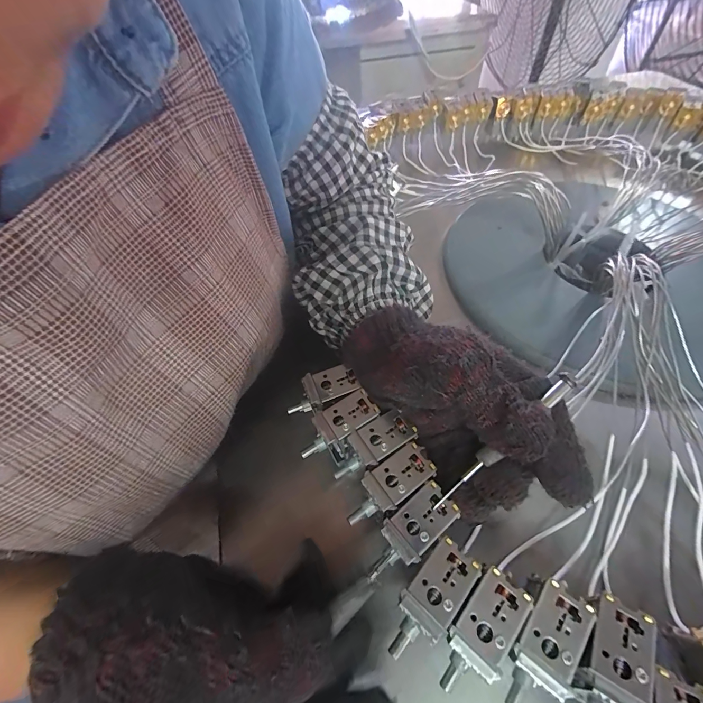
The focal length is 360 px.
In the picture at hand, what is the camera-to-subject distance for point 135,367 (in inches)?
6.49

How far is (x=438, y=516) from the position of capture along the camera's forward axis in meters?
0.18

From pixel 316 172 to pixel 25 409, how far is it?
0.715 ft

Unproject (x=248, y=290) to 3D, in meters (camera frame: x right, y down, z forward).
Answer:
(-0.057, -0.034, 0.199)

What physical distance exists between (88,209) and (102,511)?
0.436ft

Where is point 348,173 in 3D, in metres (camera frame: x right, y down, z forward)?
(-0.002, -0.136, 0.270)

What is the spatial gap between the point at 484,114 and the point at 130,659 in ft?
2.19

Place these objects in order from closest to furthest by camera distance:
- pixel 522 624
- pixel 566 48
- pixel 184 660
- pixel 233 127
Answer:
pixel 184 660 → pixel 522 624 → pixel 233 127 → pixel 566 48

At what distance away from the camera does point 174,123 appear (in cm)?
16.0

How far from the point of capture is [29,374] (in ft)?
0.42

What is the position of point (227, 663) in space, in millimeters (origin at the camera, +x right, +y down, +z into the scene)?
(-45, 115, 134)

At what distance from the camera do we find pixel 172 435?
0.601 ft

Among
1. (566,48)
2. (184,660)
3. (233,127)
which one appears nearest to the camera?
(184,660)

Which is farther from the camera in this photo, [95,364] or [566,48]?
[566,48]

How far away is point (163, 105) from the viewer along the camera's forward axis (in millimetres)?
158

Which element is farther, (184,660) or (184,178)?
(184,178)

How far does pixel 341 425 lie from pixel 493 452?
8.6cm

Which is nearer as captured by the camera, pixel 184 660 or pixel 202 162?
pixel 184 660

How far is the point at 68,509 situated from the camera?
15.6cm

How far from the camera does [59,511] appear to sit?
0.505 feet

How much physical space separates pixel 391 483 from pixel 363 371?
6.9cm

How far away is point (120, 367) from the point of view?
15.8cm

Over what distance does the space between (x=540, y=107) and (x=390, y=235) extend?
0.46 meters
